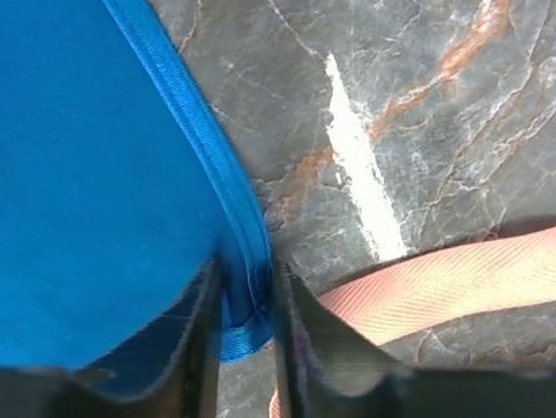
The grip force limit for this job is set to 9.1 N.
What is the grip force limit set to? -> The grip force limit is set to 9.1 N.
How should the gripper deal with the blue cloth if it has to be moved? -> Keep a firm pinch on the hemmed corner and lift slowly so the soft fabric doesn't slip out.
please estimate depth for the peach strip located at (498, 273) -> 14.9 centimeters
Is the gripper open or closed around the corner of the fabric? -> Closed
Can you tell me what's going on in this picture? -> Dark gripper fingers are at the corner of a piece of blue fabric on a grey, marble-look surface, with a peach-coloured strap and a white mark nearby.
From where this photo was taken, how far away is the point at (8, 220)? -> 14.3 centimeters
